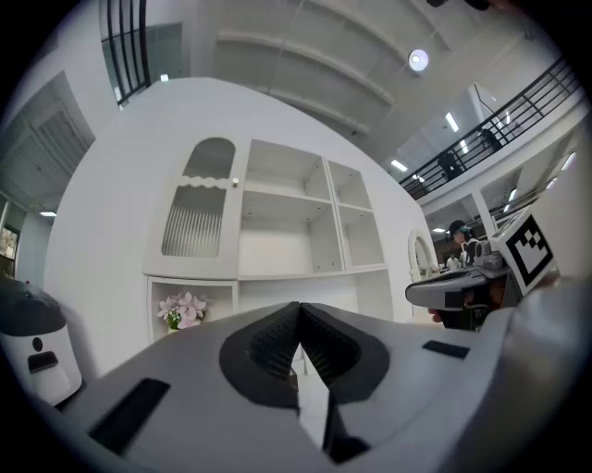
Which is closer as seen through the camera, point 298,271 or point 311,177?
point 298,271

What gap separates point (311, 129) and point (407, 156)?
188.05 inches

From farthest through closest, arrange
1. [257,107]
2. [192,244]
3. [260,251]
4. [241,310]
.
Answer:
[257,107] > [260,251] > [241,310] > [192,244]

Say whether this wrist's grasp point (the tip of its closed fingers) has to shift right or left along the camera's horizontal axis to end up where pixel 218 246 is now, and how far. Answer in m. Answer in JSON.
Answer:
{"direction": "left", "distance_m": 0.245}

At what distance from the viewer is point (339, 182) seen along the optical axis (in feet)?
3.021

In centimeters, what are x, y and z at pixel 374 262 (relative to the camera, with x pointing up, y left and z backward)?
(-15.0, -41.4, -69.3)

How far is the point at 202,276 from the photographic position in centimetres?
34.4

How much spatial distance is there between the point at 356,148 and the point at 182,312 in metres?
2.019

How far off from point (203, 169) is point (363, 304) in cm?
104.4

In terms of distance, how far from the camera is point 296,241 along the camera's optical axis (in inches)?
30.01

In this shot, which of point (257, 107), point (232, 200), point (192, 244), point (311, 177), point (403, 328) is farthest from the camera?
point (257, 107)

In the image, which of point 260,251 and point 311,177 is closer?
point 260,251

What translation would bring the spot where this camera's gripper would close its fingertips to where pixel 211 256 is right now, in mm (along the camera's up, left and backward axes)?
(-10, 263, -263)

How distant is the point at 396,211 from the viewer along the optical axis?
1.311 m

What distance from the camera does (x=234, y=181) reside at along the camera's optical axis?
45.3 cm

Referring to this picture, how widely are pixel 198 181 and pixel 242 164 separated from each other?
0.181 meters

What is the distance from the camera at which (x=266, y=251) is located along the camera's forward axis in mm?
685

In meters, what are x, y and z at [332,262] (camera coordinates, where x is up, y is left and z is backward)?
(-0.122, -0.153, -0.593)

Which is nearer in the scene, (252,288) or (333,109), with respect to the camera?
(252,288)

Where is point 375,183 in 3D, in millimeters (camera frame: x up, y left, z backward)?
(547, -815, -1310)

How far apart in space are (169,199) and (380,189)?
1.656 metres

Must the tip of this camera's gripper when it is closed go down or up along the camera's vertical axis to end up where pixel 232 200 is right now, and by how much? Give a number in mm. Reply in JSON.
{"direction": "up", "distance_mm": 173}

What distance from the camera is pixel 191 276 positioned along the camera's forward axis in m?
0.334

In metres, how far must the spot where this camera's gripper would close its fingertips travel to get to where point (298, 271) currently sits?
0.617

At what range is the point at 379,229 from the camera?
704 mm

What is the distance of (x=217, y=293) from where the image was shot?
18.94 inches

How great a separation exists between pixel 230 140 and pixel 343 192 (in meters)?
0.786
